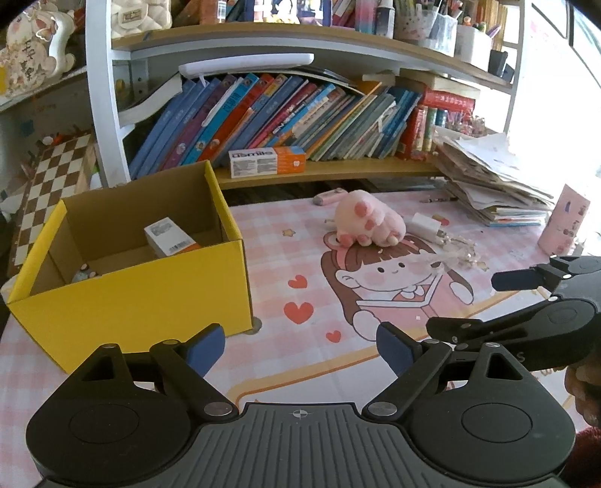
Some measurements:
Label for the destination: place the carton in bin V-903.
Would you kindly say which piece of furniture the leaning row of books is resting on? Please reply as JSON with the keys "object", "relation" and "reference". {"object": "row of books", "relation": "on", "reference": "wooden shelf"}
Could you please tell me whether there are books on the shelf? Yes, there are.
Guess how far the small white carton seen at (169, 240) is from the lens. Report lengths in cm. 32.4 centimetres.
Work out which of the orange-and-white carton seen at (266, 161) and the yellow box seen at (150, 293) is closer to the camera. The yellow box.
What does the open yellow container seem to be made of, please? It seems to be made of cardboard.
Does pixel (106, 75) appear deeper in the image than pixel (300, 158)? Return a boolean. False
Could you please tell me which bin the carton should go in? Bin V-903
